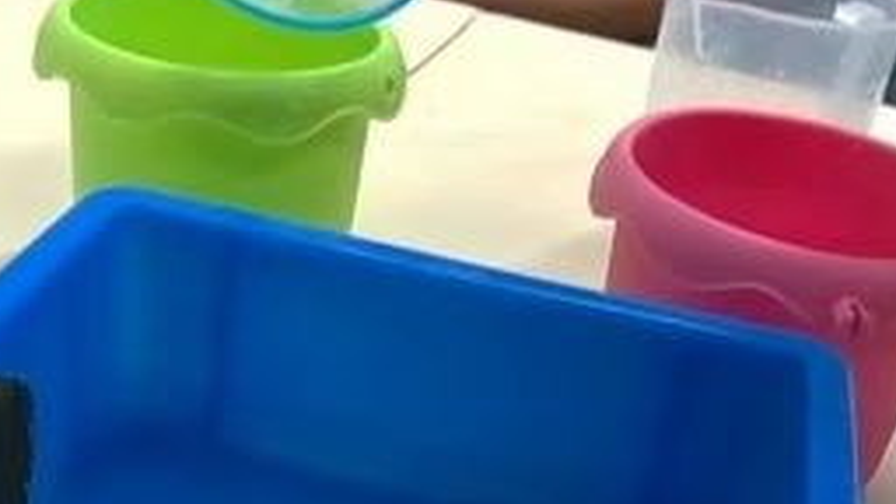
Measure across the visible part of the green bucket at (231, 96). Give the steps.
Real size ≈ 10.5 cm
Edge pixels: (37, 71), (391, 118)
Apparent size = √((391 − 37)² + (118 − 71)²) = 357 px
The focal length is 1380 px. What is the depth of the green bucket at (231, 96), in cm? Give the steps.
Depth = focal length × real size ÷ apparent size = 1380 × 10.5 ÷ 357 = 40.6 cm
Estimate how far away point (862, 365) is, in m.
0.351
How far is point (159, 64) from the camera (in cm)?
38.1
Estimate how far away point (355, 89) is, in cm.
39.8
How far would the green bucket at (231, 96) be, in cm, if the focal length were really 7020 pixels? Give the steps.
Depth = focal length × real size ÷ apparent size = 7020 × 10.5 ÷ 357 = 206.5 cm
